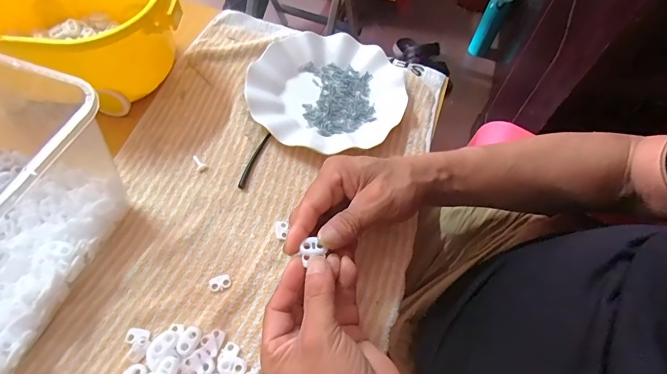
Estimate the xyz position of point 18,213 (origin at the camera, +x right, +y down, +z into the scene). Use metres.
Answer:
(-0.285, 0.024, 0.341)

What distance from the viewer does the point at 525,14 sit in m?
1.212

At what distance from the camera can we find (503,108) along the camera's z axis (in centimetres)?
97.1

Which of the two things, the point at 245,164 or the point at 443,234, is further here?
the point at 443,234

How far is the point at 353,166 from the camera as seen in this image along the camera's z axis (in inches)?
12.31

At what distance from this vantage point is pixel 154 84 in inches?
16.86

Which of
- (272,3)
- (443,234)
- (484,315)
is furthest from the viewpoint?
(272,3)

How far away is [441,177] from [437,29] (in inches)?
54.19

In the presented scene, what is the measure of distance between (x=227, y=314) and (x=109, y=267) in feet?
0.389

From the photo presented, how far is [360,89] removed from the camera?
1.530 feet

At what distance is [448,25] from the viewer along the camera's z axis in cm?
149.6

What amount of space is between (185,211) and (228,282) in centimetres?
8.7

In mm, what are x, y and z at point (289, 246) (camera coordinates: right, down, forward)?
(-34, 46, 294)

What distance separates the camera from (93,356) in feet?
0.994

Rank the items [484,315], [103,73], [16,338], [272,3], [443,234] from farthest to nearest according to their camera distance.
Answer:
1. [272,3]
2. [443,234]
3. [103,73]
4. [484,315]
5. [16,338]

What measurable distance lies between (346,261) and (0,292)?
0.927 feet

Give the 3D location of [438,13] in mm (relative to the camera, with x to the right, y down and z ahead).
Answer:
(409, -673, 1488)

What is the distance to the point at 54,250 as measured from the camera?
0.308 meters

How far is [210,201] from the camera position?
38.0 centimetres

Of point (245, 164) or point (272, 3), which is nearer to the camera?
point (245, 164)

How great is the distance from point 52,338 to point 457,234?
1.337ft

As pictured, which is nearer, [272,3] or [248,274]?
[248,274]

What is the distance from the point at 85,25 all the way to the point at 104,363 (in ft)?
1.292
